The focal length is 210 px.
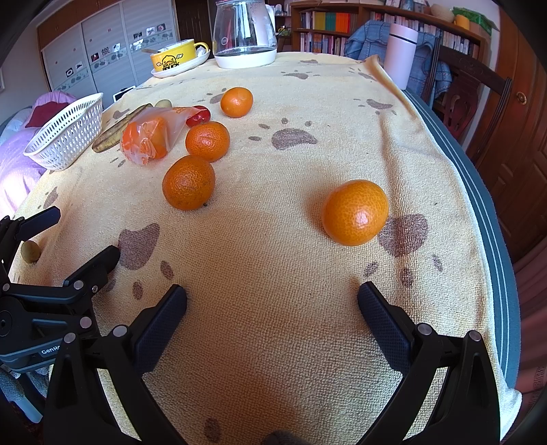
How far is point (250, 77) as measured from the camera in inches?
12.26

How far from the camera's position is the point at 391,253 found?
12.0cm

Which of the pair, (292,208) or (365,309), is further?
(292,208)

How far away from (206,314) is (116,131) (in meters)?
0.274

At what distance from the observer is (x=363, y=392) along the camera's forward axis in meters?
0.072

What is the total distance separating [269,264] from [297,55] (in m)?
0.561

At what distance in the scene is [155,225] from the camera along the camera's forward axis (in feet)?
0.451

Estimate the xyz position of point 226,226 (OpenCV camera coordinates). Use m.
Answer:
(-0.029, 0.000, 0.136)

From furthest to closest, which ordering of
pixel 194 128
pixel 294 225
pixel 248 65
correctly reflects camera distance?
pixel 248 65 → pixel 194 128 → pixel 294 225

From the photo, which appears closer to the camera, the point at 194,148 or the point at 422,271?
the point at 422,271

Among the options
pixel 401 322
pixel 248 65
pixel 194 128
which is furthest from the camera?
pixel 248 65

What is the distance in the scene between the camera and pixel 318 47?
4.191 ft

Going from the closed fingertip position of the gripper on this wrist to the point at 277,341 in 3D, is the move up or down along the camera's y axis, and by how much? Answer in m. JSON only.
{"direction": "down", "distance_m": 0.020}

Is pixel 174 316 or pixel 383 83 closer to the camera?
pixel 174 316

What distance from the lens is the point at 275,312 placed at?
0.102m

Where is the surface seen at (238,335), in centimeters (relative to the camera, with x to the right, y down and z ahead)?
(-1.7, 5.5, 9.5)

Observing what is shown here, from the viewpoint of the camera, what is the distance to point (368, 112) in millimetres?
235

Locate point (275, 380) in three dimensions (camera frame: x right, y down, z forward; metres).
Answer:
(0.002, 0.073, 0.080)

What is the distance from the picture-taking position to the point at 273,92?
0.268 meters

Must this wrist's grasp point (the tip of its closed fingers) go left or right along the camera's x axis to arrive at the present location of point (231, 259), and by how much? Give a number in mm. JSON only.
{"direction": "left", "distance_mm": 24}

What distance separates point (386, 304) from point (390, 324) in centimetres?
1.2

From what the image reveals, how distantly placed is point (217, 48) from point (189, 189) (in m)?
0.454

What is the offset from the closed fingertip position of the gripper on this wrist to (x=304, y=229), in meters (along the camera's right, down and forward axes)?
(0.020, -0.034, 0.004)

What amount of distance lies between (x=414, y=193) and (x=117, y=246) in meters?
0.234

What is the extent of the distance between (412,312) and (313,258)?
0.227ft

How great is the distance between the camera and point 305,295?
0.350ft

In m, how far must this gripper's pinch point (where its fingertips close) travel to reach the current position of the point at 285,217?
0.044
